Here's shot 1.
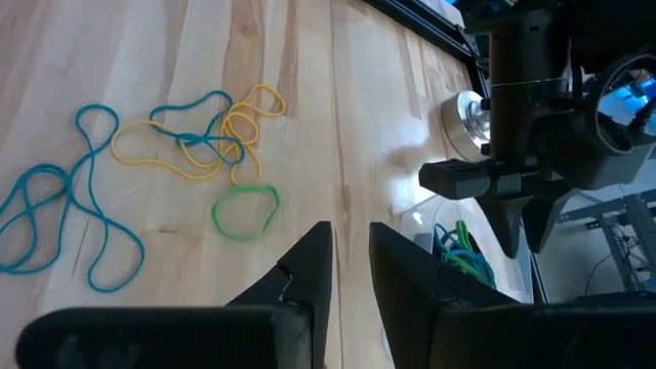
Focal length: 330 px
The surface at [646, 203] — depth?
2510 mm
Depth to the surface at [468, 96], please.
563 mm
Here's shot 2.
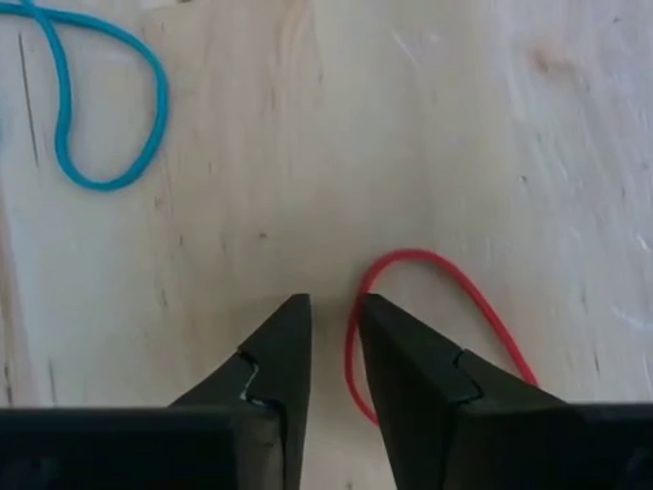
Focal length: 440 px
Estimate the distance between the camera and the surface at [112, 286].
110 mm
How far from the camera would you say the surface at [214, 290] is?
109 mm
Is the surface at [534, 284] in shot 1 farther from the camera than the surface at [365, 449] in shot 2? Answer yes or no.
Yes
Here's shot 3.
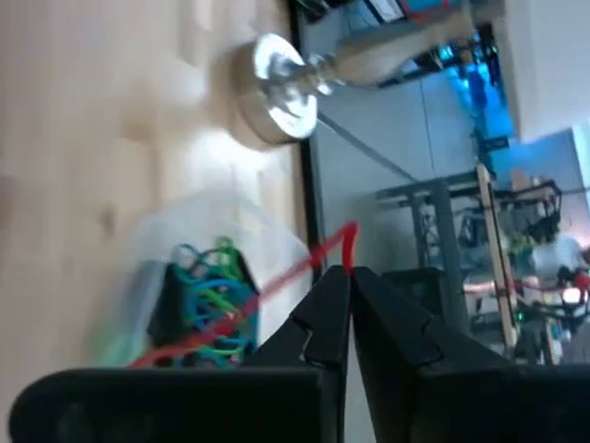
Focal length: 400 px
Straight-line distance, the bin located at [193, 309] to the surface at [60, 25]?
223 mm
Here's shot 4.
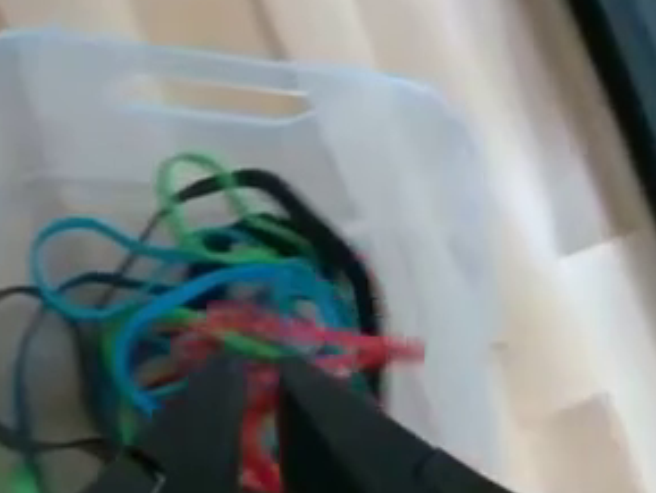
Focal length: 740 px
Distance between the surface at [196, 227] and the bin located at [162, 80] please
64 mm
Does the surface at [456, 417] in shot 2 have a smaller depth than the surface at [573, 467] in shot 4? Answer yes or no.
Yes
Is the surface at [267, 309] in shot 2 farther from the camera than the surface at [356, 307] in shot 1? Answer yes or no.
No
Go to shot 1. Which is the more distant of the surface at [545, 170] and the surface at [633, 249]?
The surface at [633, 249]
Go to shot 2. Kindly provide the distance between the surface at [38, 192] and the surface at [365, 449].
105 mm
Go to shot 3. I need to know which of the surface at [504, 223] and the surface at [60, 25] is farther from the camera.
The surface at [504, 223]
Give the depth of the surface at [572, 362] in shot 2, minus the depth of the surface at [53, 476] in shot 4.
-105 mm
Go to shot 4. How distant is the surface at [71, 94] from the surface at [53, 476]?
127 mm
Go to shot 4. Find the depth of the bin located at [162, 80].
260 mm
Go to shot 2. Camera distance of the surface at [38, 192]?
110 mm
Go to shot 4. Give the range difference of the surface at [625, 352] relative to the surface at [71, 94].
73 mm
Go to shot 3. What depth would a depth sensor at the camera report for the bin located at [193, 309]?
304 mm
